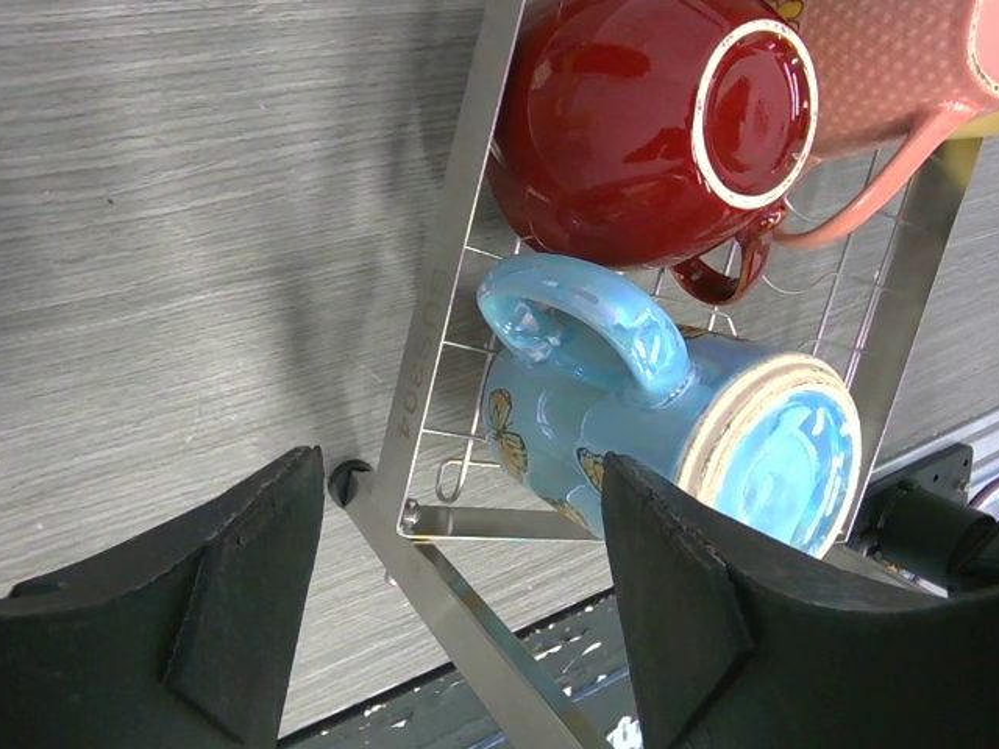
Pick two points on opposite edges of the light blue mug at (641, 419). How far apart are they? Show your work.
Physical size ≈ 13.5 cm
Opposite edges: (495, 357), (849, 507)
Size in the image = √((849 − 495)² + (507 − 357)²) = 384 px
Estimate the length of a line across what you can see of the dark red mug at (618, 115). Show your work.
Physical size ≈ 10.3 cm
Opposite edges: (509, 81), (801, 172)
Size in the image = √((801 − 509)² + (172 − 81)²) = 306 px
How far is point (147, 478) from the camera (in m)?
0.279
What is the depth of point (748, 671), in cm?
7.0
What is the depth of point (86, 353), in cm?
25.8
